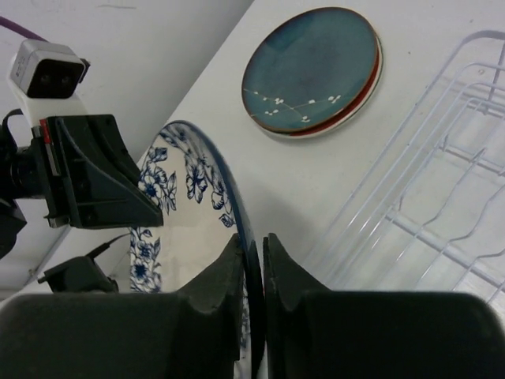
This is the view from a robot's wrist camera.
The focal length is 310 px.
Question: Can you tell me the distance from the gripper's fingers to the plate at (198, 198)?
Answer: 7.9 centimetres

